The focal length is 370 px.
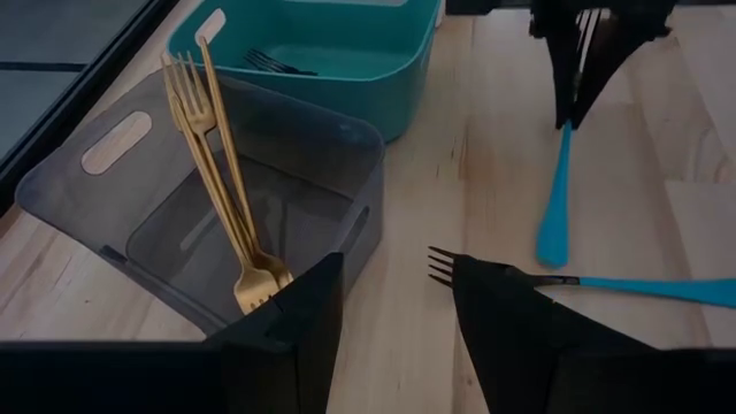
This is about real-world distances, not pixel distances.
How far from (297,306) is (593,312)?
0.206 meters

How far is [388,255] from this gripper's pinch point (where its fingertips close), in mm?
139

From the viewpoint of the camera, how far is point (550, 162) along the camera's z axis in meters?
0.275

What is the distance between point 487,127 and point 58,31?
3.082 m

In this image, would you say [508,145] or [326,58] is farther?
[326,58]

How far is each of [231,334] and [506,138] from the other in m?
0.277

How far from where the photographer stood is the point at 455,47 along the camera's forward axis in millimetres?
365

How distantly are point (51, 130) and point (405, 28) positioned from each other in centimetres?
34.8

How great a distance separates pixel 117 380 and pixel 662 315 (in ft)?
0.855

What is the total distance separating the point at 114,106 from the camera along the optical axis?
25.1 cm

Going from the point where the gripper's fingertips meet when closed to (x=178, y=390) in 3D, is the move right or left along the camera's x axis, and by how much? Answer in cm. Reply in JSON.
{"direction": "left", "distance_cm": 2.8}

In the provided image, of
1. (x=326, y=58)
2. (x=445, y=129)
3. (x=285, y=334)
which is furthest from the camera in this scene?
(x=326, y=58)

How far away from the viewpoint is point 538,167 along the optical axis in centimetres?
27.4

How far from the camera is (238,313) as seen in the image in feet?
0.775

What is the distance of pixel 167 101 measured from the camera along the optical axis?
271 millimetres

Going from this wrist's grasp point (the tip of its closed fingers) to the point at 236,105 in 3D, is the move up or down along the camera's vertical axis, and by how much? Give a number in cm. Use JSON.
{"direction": "up", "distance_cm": 9.2}

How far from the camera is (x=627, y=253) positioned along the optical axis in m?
0.230

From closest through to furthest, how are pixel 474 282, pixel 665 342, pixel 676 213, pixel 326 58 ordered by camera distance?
pixel 474 282 → pixel 665 342 → pixel 676 213 → pixel 326 58

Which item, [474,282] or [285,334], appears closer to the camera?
[285,334]

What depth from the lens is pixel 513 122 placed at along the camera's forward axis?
0.302 metres

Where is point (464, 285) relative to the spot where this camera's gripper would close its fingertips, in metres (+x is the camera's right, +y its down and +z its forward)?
(0.014, 0.000, -0.013)

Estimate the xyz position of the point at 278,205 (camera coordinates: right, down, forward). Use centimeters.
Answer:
(-6.9, -0.4, 28.1)

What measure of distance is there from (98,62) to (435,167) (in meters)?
0.390

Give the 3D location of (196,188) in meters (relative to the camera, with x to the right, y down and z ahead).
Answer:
(-0.141, -0.018, 0.299)

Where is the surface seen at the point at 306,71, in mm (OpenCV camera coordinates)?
(-63, -136, 365)

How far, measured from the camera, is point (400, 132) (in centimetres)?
29.5

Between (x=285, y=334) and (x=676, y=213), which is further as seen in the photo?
(x=676, y=213)
